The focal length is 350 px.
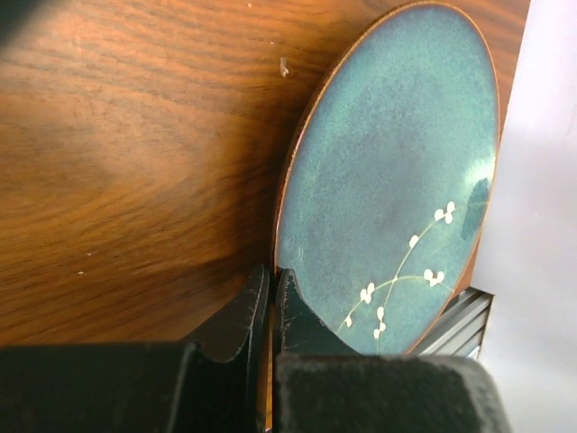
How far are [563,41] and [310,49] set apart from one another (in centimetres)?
32.5

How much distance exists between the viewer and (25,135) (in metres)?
0.098

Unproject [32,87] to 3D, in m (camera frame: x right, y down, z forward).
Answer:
(-0.073, -0.037, 0.097)

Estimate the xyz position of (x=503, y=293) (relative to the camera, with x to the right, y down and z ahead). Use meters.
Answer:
(0.256, 0.091, 0.427)

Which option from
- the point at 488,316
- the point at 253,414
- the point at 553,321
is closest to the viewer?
the point at 253,414

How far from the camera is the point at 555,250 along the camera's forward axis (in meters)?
0.376

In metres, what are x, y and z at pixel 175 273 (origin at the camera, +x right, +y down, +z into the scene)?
(-0.048, 0.022, 0.142)

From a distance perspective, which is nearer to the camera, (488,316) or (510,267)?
(510,267)

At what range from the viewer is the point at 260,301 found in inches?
4.17

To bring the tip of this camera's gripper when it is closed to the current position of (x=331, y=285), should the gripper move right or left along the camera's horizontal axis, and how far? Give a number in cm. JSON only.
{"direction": "right", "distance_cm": 2.9}

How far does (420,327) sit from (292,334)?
217 mm

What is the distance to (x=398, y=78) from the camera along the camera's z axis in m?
0.181

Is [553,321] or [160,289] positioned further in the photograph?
[553,321]

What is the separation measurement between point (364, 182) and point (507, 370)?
40.0 centimetres

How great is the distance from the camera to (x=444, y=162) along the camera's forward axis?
9.44 inches

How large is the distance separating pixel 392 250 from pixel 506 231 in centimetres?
25.2

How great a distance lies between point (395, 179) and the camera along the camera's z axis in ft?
0.700

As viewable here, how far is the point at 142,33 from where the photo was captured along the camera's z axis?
0.111 metres

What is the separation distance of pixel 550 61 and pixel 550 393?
372 mm

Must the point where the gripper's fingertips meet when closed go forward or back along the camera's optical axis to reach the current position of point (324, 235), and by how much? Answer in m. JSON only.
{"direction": "forward", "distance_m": 0.034}

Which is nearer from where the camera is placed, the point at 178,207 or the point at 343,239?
the point at 178,207

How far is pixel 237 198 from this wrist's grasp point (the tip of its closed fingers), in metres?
0.037

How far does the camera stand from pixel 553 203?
36.9 cm

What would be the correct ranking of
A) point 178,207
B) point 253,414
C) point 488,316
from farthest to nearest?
point 488,316, point 178,207, point 253,414

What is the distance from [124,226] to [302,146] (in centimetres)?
7.6

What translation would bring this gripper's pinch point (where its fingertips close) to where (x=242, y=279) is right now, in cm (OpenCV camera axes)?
(-1.6, 0.4, 1.8)

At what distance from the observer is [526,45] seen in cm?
33.4
